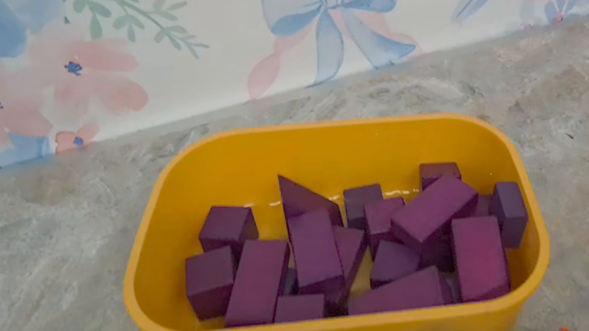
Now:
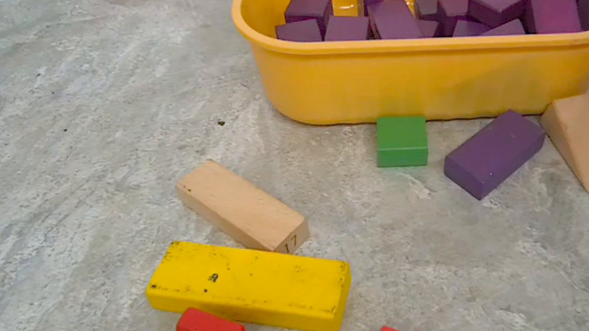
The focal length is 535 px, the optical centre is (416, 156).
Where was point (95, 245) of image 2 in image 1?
out of view
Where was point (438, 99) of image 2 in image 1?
out of view
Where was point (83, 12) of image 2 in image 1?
out of view
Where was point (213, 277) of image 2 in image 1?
out of view
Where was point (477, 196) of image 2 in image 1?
out of view
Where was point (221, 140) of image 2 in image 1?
out of view
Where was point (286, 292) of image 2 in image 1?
out of view
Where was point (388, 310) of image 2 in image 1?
out of view
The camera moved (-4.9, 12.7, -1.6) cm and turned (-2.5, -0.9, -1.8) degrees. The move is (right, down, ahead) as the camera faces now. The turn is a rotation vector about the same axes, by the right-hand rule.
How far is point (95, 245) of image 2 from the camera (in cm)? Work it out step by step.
In image 1: out of view, so can't triangulate
Depth ≈ 28.1 cm
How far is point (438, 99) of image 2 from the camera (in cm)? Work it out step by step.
In image 1: out of view, so can't triangulate
Depth ≈ 33.0 cm
